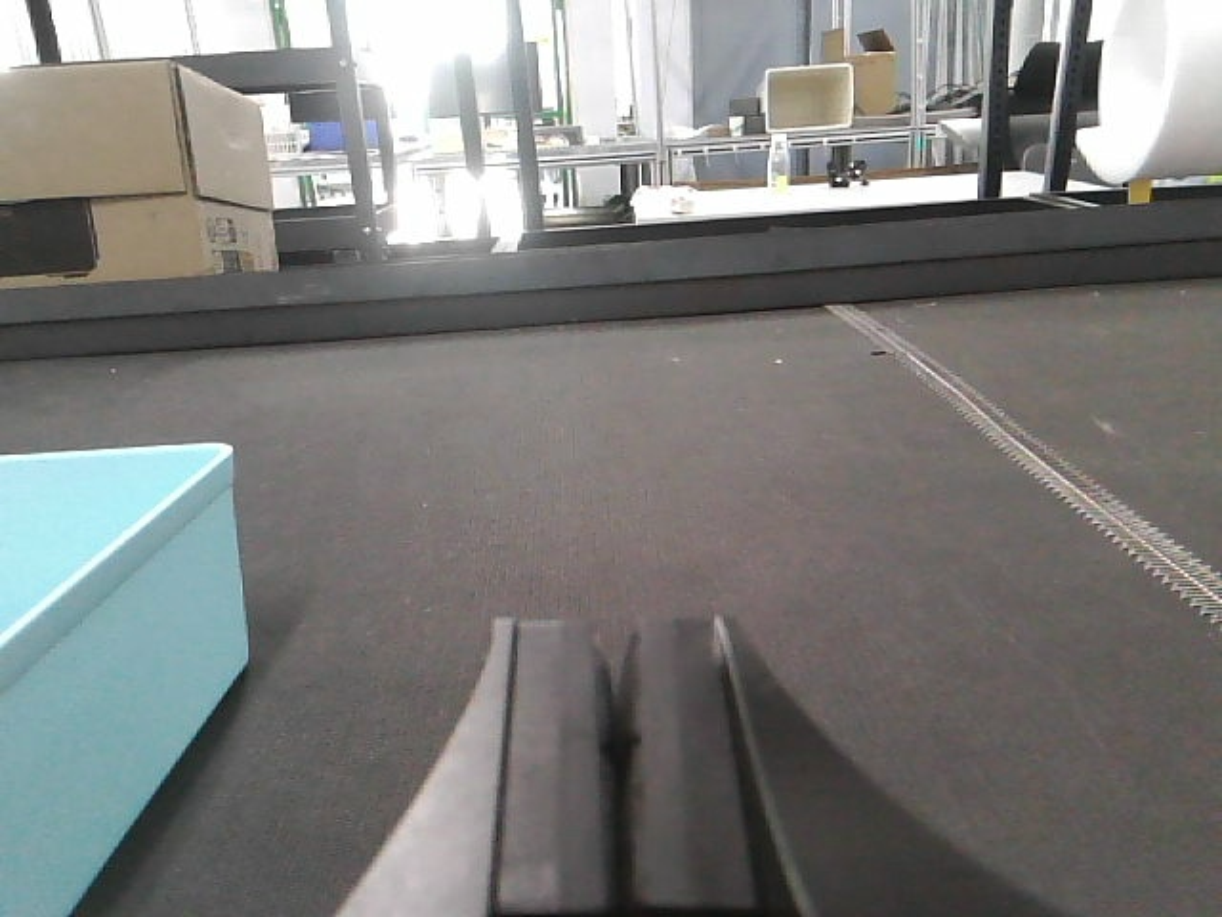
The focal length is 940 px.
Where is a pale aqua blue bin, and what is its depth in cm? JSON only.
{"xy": [121, 577], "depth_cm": 32.2}
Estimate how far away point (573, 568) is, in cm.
48.8
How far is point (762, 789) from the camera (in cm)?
8.2
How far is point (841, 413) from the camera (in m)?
0.68
